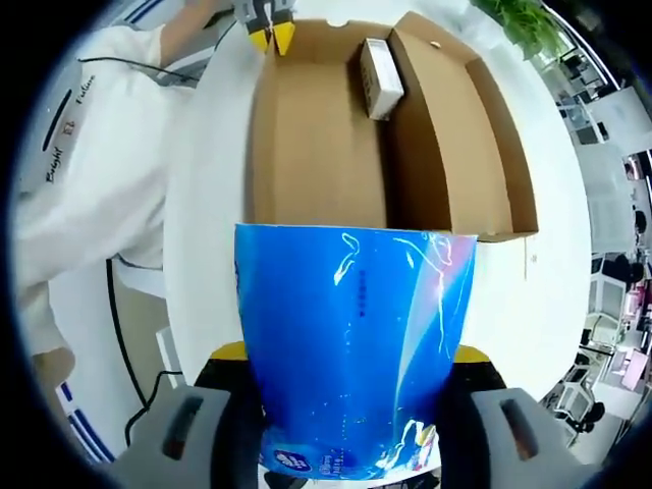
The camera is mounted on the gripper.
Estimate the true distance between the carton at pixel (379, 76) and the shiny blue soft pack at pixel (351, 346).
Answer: 25.6 centimeters
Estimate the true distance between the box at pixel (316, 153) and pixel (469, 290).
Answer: 22.0 centimeters
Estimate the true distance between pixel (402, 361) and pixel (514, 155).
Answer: 29.4 centimeters
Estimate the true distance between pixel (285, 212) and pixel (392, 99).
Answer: 17.8 centimeters
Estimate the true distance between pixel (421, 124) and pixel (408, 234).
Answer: 17.0 centimeters
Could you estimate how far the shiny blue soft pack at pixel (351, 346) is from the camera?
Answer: 6.6 centimeters
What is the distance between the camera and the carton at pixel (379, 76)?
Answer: 18.1 centimeters
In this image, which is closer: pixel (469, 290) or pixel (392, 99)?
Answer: pixel (469, 290)
